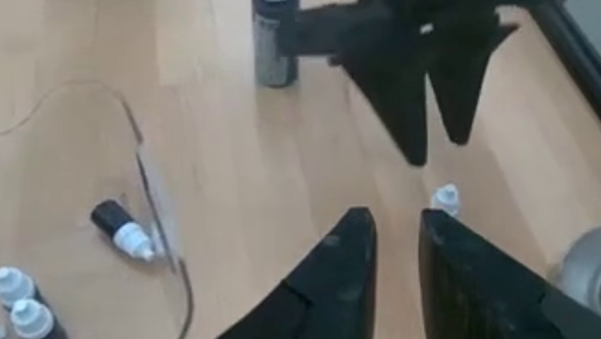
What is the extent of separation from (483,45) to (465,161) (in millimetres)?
114

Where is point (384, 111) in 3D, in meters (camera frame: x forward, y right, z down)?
(0.334, 0.048, -0.033)

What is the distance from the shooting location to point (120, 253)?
382 mm

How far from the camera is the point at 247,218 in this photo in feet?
1.316

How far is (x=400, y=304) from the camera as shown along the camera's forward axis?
36.5 centimetres

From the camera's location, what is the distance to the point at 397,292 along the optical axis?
1.215 feet

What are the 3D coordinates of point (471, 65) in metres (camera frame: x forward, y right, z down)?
(0.350, 0.102, -0.062)

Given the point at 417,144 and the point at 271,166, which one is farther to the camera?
the point at 271,166

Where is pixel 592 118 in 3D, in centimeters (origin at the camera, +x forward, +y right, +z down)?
(46.3, 23.5, -4.1)

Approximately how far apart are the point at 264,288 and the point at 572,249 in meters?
0.190

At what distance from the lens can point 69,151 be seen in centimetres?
43.2

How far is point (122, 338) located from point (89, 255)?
6.2cm

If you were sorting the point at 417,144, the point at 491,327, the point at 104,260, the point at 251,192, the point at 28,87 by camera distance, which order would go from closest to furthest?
the point at 491,327, the point at 417,144, the point at 104,260, the point at 251,192, the point at 28,87

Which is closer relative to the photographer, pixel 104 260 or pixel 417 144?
pixel 417 144

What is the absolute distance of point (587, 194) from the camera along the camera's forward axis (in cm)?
42.0

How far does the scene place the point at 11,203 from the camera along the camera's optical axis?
405 millimetres

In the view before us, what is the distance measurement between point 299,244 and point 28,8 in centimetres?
33.3

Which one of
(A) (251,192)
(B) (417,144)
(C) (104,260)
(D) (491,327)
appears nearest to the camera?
(D) (491,327)

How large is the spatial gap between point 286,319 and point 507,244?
35.8 centimetres

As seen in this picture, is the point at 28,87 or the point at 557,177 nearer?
the point at 557,177

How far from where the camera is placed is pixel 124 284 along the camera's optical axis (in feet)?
1.213

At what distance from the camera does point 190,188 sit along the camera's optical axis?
415 millimetres

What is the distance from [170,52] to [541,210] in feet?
1.039
